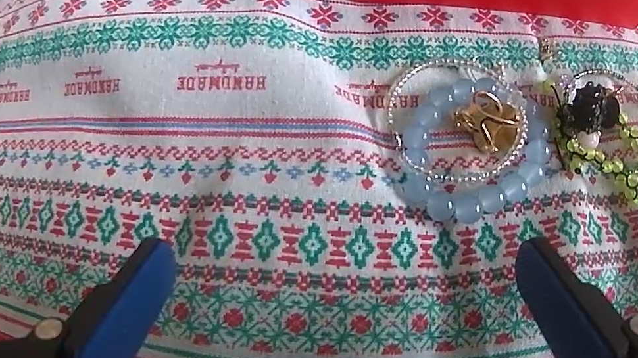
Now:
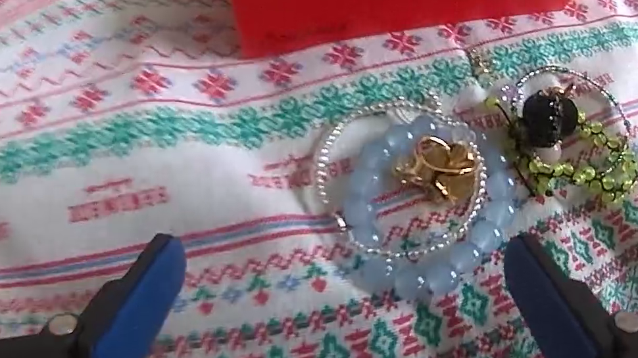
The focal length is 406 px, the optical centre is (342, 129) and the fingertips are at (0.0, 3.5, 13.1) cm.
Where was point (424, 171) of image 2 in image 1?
[475, 114]
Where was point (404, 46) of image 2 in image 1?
[487, 22]
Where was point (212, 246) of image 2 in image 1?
[289, 131]
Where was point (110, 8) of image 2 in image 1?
out of view
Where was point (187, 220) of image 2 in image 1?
[275, 107]
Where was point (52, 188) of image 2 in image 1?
[169, 60]
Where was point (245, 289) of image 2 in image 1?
[306, 170]
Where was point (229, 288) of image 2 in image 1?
[294, 167]
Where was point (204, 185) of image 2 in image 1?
[297, 83]
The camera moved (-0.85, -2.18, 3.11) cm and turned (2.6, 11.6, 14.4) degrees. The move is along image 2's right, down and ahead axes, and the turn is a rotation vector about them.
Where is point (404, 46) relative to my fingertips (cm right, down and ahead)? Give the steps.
Match in image 1: (487, 22)
Lens distortion: too large to triangulate
Depth by eye ≈ 18.1 cm
Right of the camera ≈ 2.9 cm
Down from the camera ≈ -3.8 cm
From the fingertips = (right, down, depth) - fingertips = (2.9, -3.8, 18.1) - (0.0, 3.5, 13.1) = (2.9, -7.3, 5.0) cm
If I closed now, would that point be between the fingertips? no
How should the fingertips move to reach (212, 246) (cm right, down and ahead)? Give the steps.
Match in image 1: (289, 131)
Lens distortion: too large to triangulate
Depth by eye ≈ 13.0 cm
Right of the camera ≈ -4.5 cm
Down from the camera ≈ 4.0 cm
From the fingertips = (right, down, depth) - fingertips = (-4.5, 4.0, 13.0) - (0.0, 3.5, 13.1) = (-4.5, 0.5, -0.1) cm
If I closed now, would that point be between the fingertips? maybe
